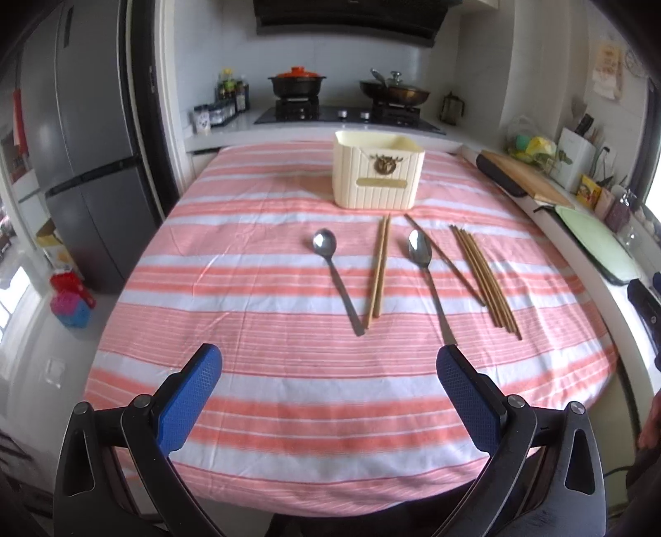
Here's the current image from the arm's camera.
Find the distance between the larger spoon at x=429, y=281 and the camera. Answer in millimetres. 348 millimetres, roughly.
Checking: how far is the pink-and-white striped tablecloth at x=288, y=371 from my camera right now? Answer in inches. The depth is 9.7 inches.
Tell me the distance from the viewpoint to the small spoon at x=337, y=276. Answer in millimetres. About 347 millimetres.
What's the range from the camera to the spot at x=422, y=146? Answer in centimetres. It's 79.5 centimetres away.
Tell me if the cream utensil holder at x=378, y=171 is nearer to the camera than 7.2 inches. no
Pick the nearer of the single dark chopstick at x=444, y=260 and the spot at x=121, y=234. Should be the single dark chopstick at x=444, y=260.
